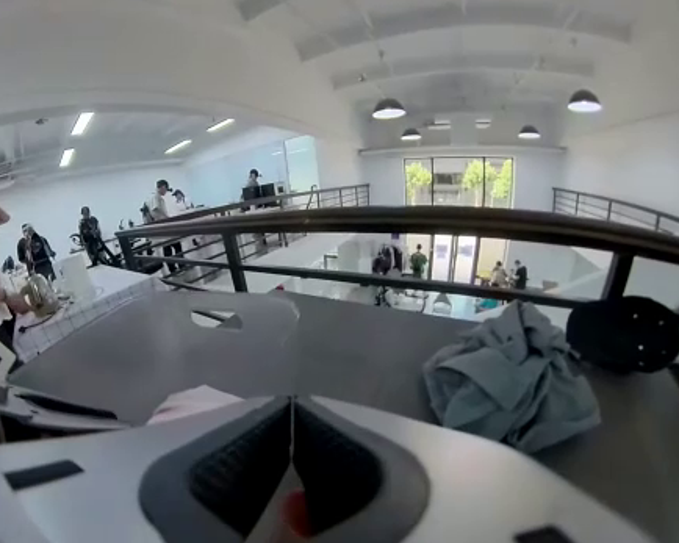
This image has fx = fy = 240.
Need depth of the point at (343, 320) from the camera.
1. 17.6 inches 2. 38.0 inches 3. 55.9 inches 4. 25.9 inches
4
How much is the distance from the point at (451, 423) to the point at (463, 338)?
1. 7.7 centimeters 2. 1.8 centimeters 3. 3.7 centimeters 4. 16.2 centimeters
4
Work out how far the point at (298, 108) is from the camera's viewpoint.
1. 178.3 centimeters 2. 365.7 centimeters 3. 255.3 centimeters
2
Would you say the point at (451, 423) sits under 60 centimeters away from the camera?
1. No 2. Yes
2
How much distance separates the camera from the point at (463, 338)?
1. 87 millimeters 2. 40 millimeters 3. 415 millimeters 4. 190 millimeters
3
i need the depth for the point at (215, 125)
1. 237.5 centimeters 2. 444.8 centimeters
2
